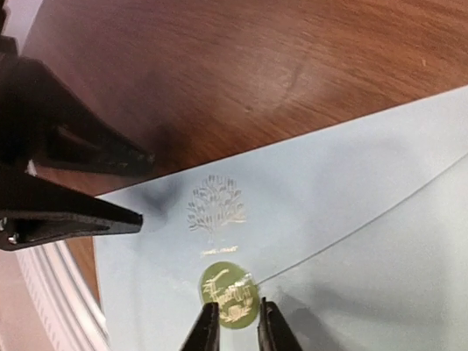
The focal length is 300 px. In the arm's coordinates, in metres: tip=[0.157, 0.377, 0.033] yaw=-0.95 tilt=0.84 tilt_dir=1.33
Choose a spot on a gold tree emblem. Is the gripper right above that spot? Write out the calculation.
Gold tree emblem: at (216, 206)
Going straight down, the gripper lands at: (270, 301)
Error right in the picture ≈ -0.025 m
Error up in the picture ≈ 0.040 m
Picture right, in the arm's axes = (cos(yaw), sin(yaw)) = (cos(-0.95), sin(-0.95)) = (0.582, -0.813)
Picture up, in the arm's axes = (-sin(yaw), cos(yaw)) = (0.813, 0.582)
Move = error right * picture right + error up * picture up = -0.025 * (0.582, -0.813) + 0.040 * (0.813, 0.582) = (0.018, 0.044) m
Goal = tip + move = (0.157, 0.377) + (0.018, 0.044) = (0.175, 0.421) m
Length of the move = sqrt(0.018^2 + 0.044^2) = 0.048 m
Lined up (within 0.02 m)? 0.048 >= 0.02, so no
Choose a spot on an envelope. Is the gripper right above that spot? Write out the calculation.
Envelope: at (367, 224)
Going straight down, the gripper lands at: (270, 301)
Error right in the picture ≈ 0.039 m
Error up in the picture ≈ 0.031 m
Picture right, in the arm's axes = (cos(yaw), sin(yaw)) = (cos(-0.95), sin(-0.95)) = (0.582, -0.813)
Picture up, in the arm's axes = (-sin(yaw), cos(yaw)) = (0.813, 0.582)
Move = error right * picture right + error up * picture up = 0.039 * (0.582, -0.813) + 0.031 * (0.813, 0.582) = (0.048, -0.014) m
Goal = tip + move = (0.157, 0.377) + (0.048, -0.014) = (0.205, 0.363) m
Length of the move = sqrt(0.048^2 + (-0.014)^2) = 0.050 m
Lined up (within 0.02 m)? 0.050 >= 0.02, so no
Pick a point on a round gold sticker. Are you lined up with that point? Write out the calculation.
Round gold sticker: at (227, 285)
Going straight down, the gripper lands at: (270, 301)
Error right in the picture ≈ -0.020 m
Error up in the picture ≈ 0.005 m
Picture right, in the arm's axes = (cos(yaw), sin(yaw)) = (cos(-0.95), sin(-0.95)) = (0.582, -0.813)
Picture up, in the arm's axes = (-sin(yaw), cos(yaw)) = (0.813, 0.582)
Move = error right * picture right + error up * picture up = -0.020 * (0.582, -0.813) + 0.005 * (0.813, 0.582) = (-0.008, 0.019) m
Goal = tip + move = (0.157, 0.377) + (-0.008, 0.019) = (0.149, 0.396) m
Length of the move = sqrt((-0.008)^2 + 0.019^2) = 0.021 m
Lined up (within 0.02 m)? 0.021 >= 0.02, so no
